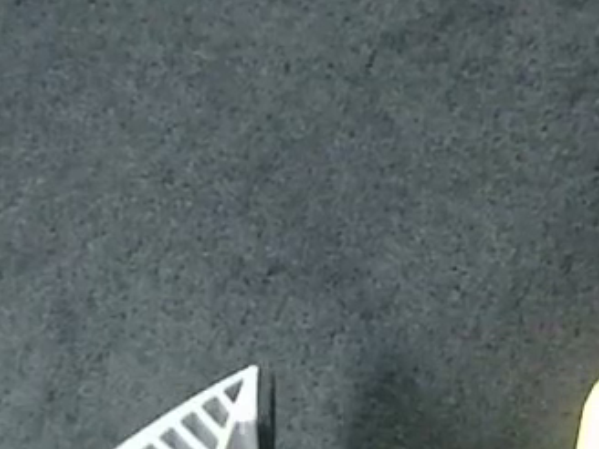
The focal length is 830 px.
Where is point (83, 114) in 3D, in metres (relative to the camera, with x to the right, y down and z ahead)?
(-0.040, -0.021, 0.157)

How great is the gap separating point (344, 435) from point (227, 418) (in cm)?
3.2

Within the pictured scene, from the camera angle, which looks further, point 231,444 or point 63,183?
point 63,183

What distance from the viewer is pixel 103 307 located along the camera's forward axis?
15.1cm

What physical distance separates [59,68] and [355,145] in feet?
0.192

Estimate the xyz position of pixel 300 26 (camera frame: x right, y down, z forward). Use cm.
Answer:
(0.0, -3.5, 15.1)

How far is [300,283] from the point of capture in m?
0.144

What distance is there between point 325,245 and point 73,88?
57mm

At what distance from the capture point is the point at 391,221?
0.468 ft

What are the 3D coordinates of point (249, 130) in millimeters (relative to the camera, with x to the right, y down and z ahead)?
(-9, -17, 150)

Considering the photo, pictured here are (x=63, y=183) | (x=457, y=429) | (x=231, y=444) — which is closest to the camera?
(x=231, y=444)

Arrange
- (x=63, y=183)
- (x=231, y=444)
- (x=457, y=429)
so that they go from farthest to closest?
(x=63, y=183) → (x=457, y=429) → (x=231, y=444)

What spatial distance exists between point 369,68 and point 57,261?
0.219 feet

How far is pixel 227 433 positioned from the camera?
10.8cm

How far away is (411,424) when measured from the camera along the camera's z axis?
0.449 feet

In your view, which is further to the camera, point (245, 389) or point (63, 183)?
point (63, 183)

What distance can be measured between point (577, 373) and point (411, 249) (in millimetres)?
34

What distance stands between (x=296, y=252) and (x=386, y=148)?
2.4cm

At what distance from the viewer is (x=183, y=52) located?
15.5cm

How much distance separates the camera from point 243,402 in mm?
114

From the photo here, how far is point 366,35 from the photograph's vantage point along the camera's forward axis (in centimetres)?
14.8

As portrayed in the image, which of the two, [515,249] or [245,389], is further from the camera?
[515,249]

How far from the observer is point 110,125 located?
0.155m
